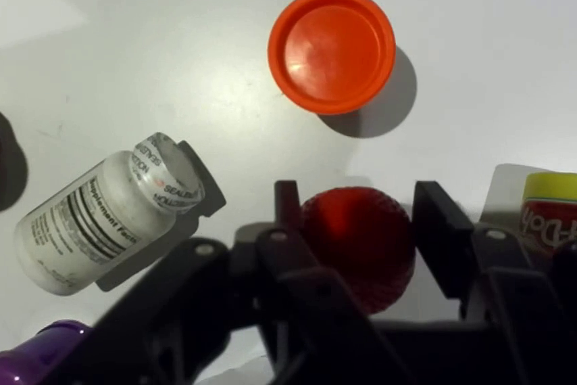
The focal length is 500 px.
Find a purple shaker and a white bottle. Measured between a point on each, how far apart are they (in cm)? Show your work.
Purple shaker: at (63, 333), depth: about 25.6 cm
White bottle: at (108, 214), depth: about 21.7 cm
Gap in the image plane: about 7.6 cm
Depth gap = 25.6 - 21.7 = 3.9 cm
Distance = sqrt(gap in the image plane^2 + depth gap^2) = sqrt(7.6^2 + 3.9^2) = 8.5 cm
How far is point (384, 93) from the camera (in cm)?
24.8
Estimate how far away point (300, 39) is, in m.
0.20
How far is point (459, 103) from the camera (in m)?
0.24
